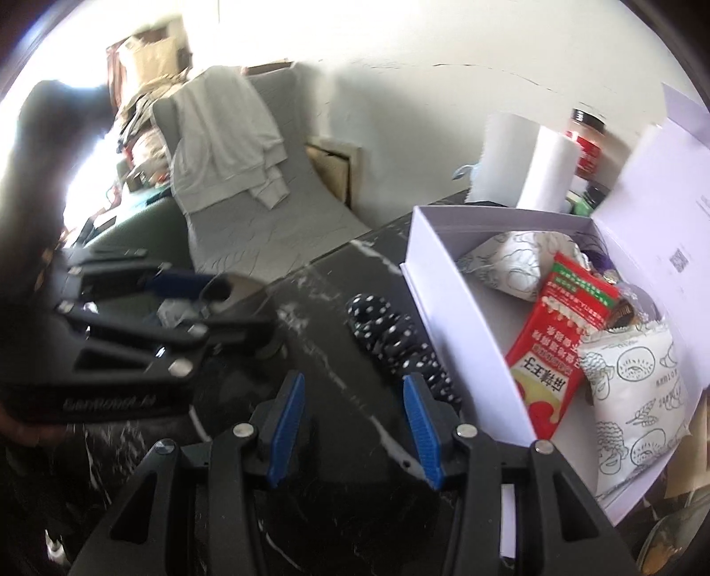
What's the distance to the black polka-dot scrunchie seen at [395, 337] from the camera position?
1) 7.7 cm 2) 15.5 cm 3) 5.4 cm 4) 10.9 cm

2

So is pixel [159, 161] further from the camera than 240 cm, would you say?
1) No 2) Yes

1

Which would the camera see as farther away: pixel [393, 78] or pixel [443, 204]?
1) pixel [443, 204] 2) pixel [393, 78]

2

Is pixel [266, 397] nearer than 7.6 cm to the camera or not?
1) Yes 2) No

2

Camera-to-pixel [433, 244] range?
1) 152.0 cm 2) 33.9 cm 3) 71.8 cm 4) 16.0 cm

4

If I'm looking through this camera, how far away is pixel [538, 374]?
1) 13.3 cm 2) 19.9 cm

1

